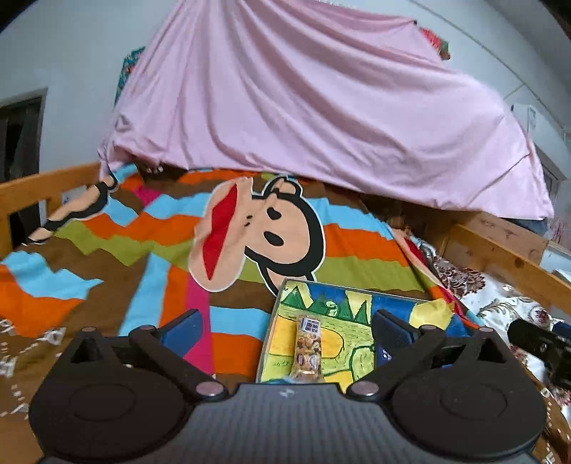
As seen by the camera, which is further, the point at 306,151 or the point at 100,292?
the point at 306,151

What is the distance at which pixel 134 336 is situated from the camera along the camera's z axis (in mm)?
83

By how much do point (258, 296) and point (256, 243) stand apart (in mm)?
121

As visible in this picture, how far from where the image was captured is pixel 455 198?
0.67 m

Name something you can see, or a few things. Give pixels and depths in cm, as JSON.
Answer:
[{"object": "pink sheet", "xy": [321, 118], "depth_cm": 70.5}, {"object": "striped monkey-print blanket", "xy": [271, 232], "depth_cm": 57.1}]

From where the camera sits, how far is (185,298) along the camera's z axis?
393mm

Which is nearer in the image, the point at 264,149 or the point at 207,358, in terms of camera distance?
the point at 207,358

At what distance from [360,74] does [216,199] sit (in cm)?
57.4

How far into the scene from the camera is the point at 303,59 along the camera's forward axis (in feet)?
2.22

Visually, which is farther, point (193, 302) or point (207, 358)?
point (193, 302)

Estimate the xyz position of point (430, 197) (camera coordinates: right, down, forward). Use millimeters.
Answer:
(422, -150, 695)

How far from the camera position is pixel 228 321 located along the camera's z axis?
388mm

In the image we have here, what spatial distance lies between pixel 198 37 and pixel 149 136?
0.44m

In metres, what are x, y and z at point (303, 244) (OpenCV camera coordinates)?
(0.035, -0.008, 0.580)

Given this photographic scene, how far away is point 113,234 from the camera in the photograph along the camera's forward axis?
42.0cm

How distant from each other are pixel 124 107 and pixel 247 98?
1.304 ft

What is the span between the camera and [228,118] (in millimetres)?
730

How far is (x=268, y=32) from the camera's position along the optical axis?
661 mm
